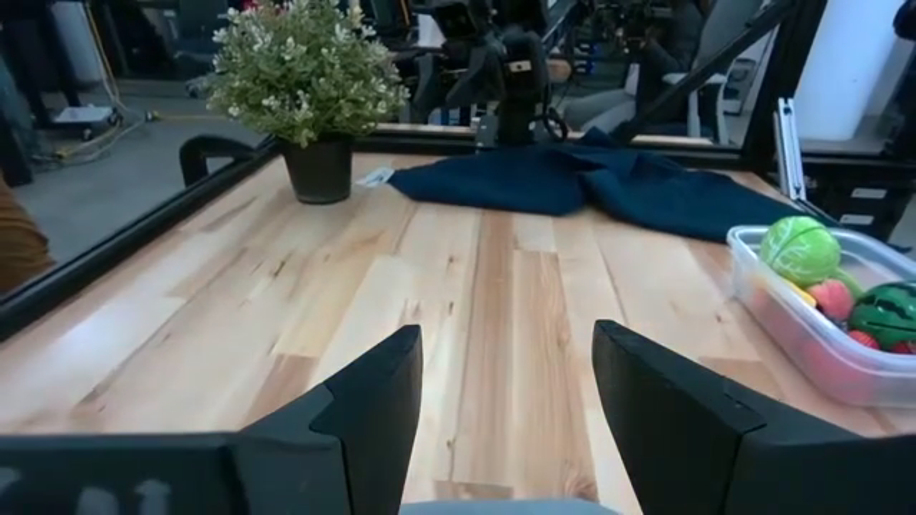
### How far to the left or right of where the gripper is pointing is the green fruit @ (882, 316)? Reply in plain English.
Measured sideways from the fingers, the position of the green fruit @ (882, 316) is 0.263 meters right.

### Tell me whether the jaws would still fall short of the light green ball @ (799, 248) once pushed 0.3 meters along their axis. Reply YES or NO.
NO.

### How far does the TCP still need to travel forward to reach the level of the green fruit @ (882, 316)? Reply in plain English.
Projected onto the approach axis, the distance from the fingertips to the green fruit @ (882, 316) comes to 0.174 meters.

### What lateral correction lines the TCP up with the light green ball @ (799, 248)? Reply in plain English.
The lateral move that lines the hand up with the light green ball @ (799, 248) is 0.231 meters right.

